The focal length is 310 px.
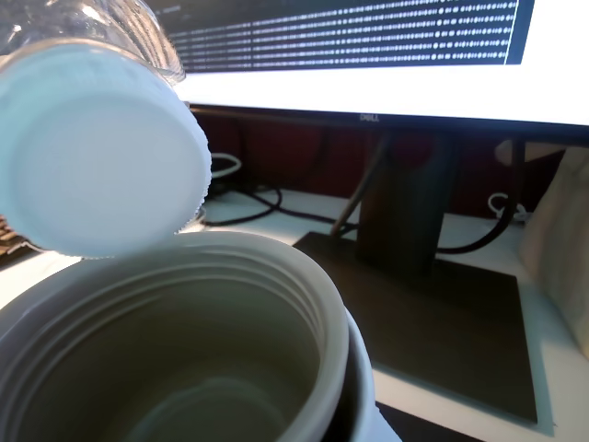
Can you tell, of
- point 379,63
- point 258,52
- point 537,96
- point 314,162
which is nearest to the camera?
point 537,96

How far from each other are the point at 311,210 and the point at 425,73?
319 millimetres

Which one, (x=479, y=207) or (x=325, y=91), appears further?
(x=479, y=207)

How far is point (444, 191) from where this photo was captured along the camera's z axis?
10.60 inches

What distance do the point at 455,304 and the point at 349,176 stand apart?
1.014 feet

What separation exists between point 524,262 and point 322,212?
0.26 meters

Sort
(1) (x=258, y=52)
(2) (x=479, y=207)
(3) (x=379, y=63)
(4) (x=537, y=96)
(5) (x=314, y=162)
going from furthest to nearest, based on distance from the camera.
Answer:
(5) (x=314, y=162)
(2) (x=479, y=207)
(1) (x=258, y=52)
(3) (x=379, y=63)
(4) (x=537, y=96)

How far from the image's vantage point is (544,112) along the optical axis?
0.496 feet

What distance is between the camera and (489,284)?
287 mm

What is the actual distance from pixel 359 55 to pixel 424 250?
181mm

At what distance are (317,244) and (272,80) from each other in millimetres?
191

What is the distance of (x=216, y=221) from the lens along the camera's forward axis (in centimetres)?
43.8

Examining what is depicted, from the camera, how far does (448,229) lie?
0.42 m

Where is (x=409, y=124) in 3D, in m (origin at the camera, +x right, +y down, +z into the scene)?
(0.069, -0.067, 0.189)

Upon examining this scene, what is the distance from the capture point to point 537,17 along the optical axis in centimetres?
14.0

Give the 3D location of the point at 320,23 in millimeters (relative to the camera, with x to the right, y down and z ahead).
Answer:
(15, -138, 201)

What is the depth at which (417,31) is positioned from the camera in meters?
0.17

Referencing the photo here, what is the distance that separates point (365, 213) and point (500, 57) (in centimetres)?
17.8

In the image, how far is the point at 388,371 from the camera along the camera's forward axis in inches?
7.88

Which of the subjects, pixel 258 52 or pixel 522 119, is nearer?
pixel 522 119

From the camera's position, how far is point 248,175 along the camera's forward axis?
0.61m

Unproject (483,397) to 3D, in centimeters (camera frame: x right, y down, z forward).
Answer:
(11.1, 9.8, 18.1)

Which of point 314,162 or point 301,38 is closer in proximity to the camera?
point 301,38
